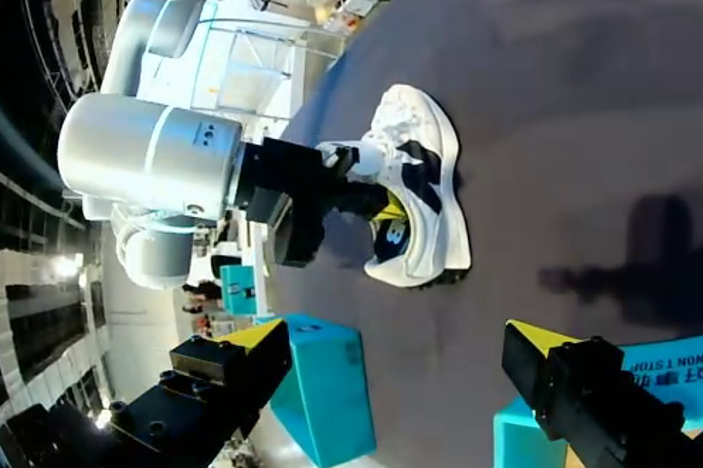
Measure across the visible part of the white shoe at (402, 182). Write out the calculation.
True span ~ 22.2 cm
Opposite edges: (375, 109), (438, 275)
Span in pixels = sqrt((438 - 375)**2 + (275 - 109)**2) = 178 px
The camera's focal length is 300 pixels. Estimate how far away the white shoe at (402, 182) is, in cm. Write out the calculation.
Depth = focal length * true span / span in pixels = 300 * 22.2 / 178 = 37.4 cm
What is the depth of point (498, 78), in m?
0.336
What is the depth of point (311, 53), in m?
3.029
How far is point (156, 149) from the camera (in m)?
0.177
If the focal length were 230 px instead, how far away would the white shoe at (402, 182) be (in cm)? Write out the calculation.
Depth = focal length * true span / span in pixels = 230 * 22.2 / 178 = 28.7 cm
